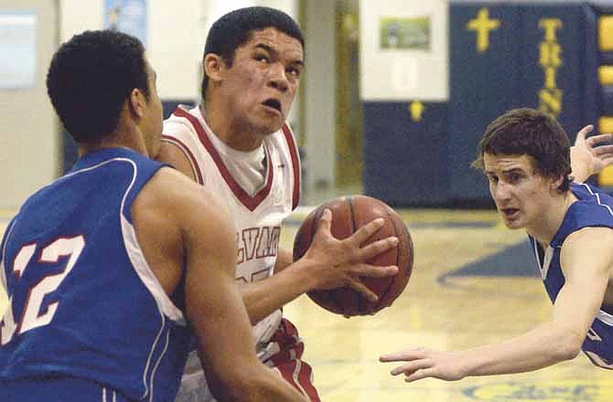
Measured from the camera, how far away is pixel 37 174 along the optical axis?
19373 millimetres

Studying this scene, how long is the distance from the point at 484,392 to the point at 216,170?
10.5ft

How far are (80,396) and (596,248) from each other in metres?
1.70

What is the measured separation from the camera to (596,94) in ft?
59.6

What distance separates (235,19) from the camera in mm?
4362

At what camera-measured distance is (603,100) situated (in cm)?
1801

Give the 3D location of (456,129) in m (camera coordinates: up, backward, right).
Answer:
(0.76, -18.66, 1.59)

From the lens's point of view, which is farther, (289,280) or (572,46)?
(572,46)

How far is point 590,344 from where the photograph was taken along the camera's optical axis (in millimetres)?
4986

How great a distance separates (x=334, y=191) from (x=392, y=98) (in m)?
5.00

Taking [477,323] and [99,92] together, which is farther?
[477,323]

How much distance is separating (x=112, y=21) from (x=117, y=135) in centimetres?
1548

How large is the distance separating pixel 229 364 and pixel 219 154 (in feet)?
3.69

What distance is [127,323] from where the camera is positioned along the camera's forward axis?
10.3 ft

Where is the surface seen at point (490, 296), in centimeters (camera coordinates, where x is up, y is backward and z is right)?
(-59, -1083, 113)

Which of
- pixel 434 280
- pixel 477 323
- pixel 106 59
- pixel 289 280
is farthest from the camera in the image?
pixel 434 280

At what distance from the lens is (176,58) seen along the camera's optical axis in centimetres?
1886

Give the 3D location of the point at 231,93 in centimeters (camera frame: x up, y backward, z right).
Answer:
(27, -435, -18)

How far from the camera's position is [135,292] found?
3.16m

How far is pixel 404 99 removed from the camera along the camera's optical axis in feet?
61.9

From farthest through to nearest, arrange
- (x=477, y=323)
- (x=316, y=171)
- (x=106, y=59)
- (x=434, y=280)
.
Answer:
(x=316, y=171), (x=434, y=280), (x=477, y=323), (x=106, y=59)

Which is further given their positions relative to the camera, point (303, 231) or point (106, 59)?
point (303, 231)

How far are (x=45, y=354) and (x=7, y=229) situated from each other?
36cm
